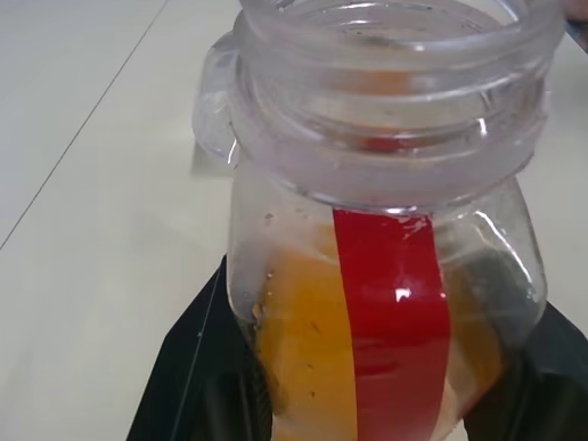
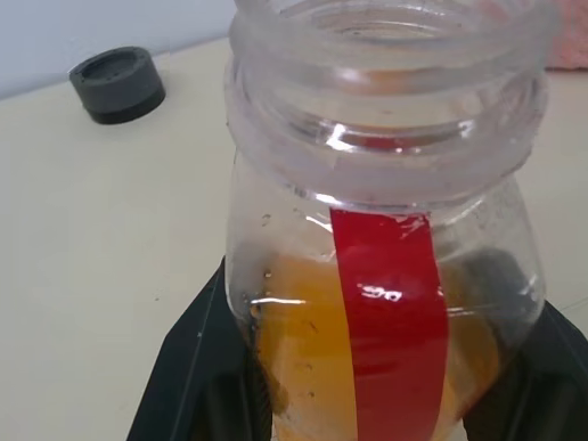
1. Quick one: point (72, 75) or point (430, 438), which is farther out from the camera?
point (72, 75)
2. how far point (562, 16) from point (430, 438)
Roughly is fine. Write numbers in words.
thirty centimetres
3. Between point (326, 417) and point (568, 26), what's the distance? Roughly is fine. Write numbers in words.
thirty-one centimetres
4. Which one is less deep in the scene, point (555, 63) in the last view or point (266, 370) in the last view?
point (266, 370) in the last view
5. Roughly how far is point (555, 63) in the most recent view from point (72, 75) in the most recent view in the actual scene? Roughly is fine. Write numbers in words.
thirty-seven centimetres
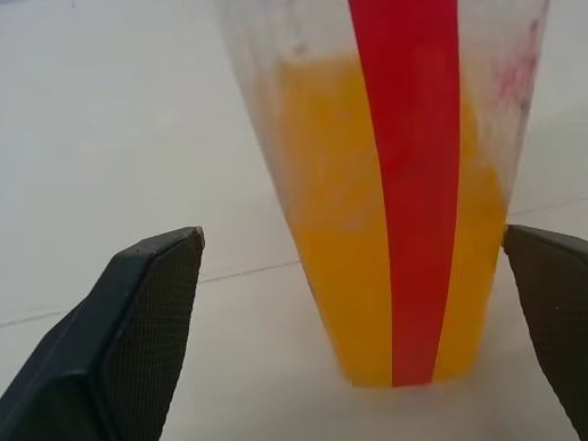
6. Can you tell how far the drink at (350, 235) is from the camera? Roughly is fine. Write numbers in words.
eight centimetres
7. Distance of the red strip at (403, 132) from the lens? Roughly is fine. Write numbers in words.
six centimetres
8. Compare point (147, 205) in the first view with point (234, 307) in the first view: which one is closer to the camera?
point (234, 307) in the first view
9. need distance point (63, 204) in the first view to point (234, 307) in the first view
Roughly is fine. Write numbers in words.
twenty-four centimetres
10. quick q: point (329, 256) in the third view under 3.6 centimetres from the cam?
no
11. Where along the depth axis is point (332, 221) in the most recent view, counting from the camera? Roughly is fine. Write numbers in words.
eight centimetres
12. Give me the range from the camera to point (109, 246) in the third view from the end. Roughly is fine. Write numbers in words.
twenty-four centimetres
